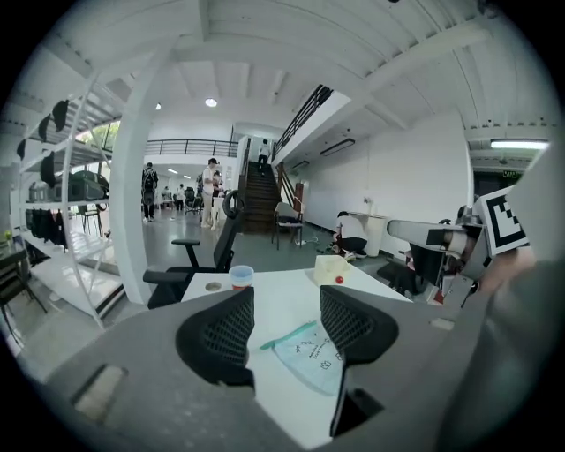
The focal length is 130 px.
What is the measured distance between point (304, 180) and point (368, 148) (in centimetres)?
312.4

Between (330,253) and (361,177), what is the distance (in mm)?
1956

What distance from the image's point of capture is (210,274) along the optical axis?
0.49 m

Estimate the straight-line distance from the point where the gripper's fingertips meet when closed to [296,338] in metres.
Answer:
0.28

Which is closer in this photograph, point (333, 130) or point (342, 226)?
point (342, 226)

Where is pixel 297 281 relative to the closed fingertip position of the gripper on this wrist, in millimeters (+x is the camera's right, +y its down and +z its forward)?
(45, 200, 419)

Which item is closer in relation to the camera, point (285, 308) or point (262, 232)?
point (285, 308)

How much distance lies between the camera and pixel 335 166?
11.967 feet

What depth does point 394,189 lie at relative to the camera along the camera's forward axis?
204.2 cm

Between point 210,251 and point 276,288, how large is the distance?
186.4cm

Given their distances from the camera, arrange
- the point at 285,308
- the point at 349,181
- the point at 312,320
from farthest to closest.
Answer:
1. the point at 349,181
2. the point at 285,308
3. the point at 312,320

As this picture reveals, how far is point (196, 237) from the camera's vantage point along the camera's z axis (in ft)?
7.88

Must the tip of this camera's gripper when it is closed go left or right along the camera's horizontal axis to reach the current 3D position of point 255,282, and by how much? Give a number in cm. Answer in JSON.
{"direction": "left", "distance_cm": 12.2}

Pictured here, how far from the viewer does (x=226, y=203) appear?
70.9cm

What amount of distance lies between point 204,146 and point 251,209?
274.8 centimetres

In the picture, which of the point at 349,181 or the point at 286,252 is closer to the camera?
the point at 286,252

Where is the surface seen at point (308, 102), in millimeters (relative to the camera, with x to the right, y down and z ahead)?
(662, -3260, 2924)

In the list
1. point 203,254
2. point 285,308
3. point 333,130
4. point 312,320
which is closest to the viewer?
point 312,320

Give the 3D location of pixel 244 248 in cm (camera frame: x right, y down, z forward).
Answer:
(-68.4, 46.7, 217.7)

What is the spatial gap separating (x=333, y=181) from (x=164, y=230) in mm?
4672

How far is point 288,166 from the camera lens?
521.2cm

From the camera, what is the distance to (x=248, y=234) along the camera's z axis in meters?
3.02

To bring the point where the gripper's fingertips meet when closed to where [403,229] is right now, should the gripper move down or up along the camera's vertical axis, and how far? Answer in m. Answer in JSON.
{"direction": "up", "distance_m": 0.041}

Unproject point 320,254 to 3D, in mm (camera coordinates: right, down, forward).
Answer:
(602, 573, 2178)

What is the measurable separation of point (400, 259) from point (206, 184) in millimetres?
4349

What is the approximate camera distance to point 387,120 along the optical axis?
1.76 meters

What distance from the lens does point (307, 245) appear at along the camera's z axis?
8.523ft
